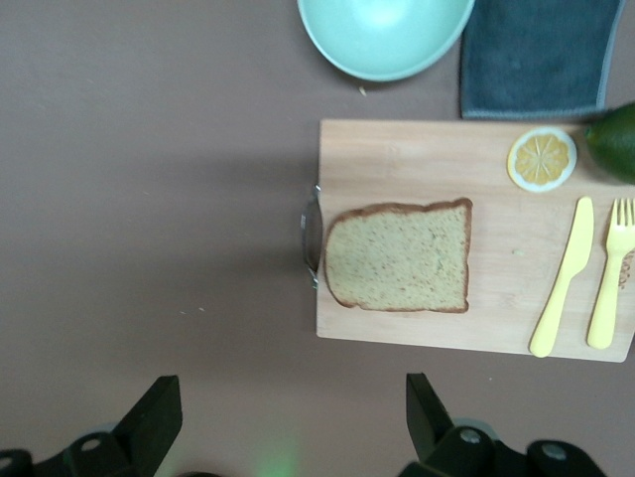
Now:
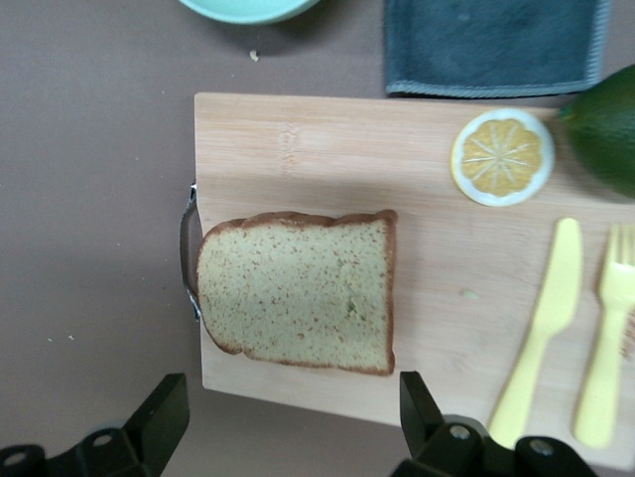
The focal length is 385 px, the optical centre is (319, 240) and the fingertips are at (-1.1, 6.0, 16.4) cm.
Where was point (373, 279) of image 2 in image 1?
[456, 246]
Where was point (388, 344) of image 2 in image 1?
[465, 290]
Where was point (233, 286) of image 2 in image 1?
[353, 258]
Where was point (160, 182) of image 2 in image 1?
[285, 185]
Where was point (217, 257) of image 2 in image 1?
[341, 238]
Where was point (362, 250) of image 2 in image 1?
[449, 227]
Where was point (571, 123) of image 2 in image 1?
[592, 141]
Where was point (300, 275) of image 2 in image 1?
[403, 247]
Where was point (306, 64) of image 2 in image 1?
[401, 97]
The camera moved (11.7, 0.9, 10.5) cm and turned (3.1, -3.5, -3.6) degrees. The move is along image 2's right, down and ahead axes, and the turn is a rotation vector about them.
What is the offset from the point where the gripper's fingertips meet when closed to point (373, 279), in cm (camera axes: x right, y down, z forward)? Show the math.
Match in image 1: (456, 246)
Lens distortion: small
With the camera's turn undone = (456, 246) rotated by (-3.1, 3.5, 3.6) degrees = (482, 277)
Parallax in x = 482 - 373 = 109 px
Pixels from centre = 482 - 319 = 163 px
Depth = (focal length × move right - pixels from centre × move ahead) / parallax = (385 × 11.7 - 163 × 10.5) / 109 = (4504.5 - 1711.5) / 109 = 2793 / 109 = 25.6 cm
Right of the camera = (x - centre x) × depth / focal length = (373 - 319) × 25.6 / 385 = 3.6 cm
Down from the camera = (y - centre y) × depth / focal length = (279 - 240) × 25.6 / 385 = 2.6 cm
Offset = (right, down, depth) - fingertips = (3.6, 2.6, 25.6) - (-1.1, 6.0, 16.4) = (4.7, -3.4, 9.2) cm
Would closing now pinch that exact spot? no
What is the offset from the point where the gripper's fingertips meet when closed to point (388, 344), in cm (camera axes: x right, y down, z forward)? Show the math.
Match in image 1: (465, 290)
Lens distortion: small
With the camera's turn undone = (465, 290) rotated by (-3.1, 3.5, 3.6) degrees = (490, 323)
Parallax in x = 490 - 388 = 102 px
Pixels from centre = 490 - 319 = 171 px
Depth = (focal length × move right - pixels from centre × move ahead) / parallax = (385 × 11.7 - 171 × 10.5) / 102 = (4504.5 - 1795.5) / 102 = 2709 / 102 = 26.6 cm
Right of the camera = (x - centre x) × depth / focal length = (388 - 319) × 26.6 / 385 = 4.8 cm
Down from the camera = (y - centre y) × depth / focal length = (344 - 240) × 26.6 / 385 = 7.2 cm
Offset = (right, down, depth) - fingertips = (4.8, 7.2, 26.6) - (-1.1, 6.0, 16.4) = (5.9, 1.2, 10.2) cm
Would closing now pinch that exact spot? no
